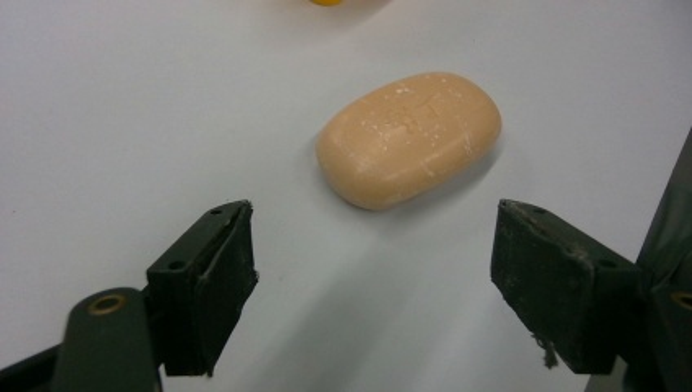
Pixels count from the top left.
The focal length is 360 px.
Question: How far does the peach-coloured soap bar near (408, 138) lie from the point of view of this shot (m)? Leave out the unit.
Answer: 0.149

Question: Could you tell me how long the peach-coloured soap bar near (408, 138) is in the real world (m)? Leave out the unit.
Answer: 0.087

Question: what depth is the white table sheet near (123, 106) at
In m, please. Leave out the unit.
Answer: 0.188

